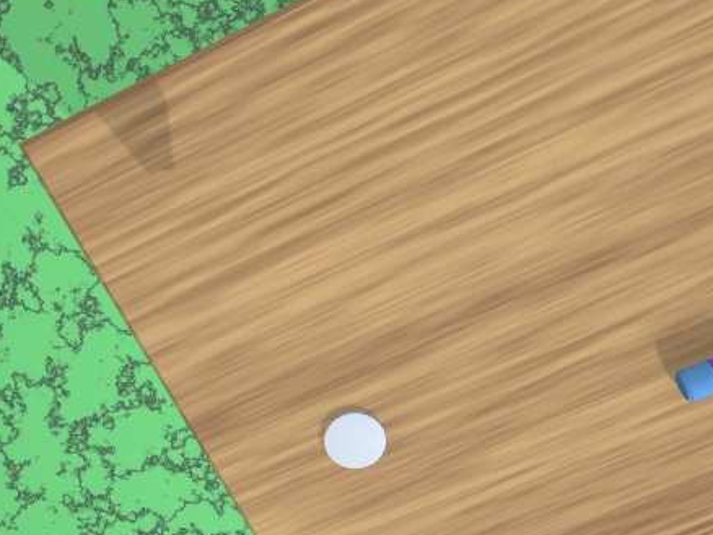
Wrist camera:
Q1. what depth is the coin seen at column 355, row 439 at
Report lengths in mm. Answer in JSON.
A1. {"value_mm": 230}

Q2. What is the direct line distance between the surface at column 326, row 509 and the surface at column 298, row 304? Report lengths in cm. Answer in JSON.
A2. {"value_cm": 7.1}

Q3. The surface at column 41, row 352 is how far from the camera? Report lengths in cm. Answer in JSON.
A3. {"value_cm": 118.7}

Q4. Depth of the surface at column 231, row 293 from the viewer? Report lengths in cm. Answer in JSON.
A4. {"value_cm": 21.9}

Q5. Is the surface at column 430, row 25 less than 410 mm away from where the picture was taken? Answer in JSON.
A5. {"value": true}

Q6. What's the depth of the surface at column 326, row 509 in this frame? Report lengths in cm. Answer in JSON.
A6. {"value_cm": 23.8}

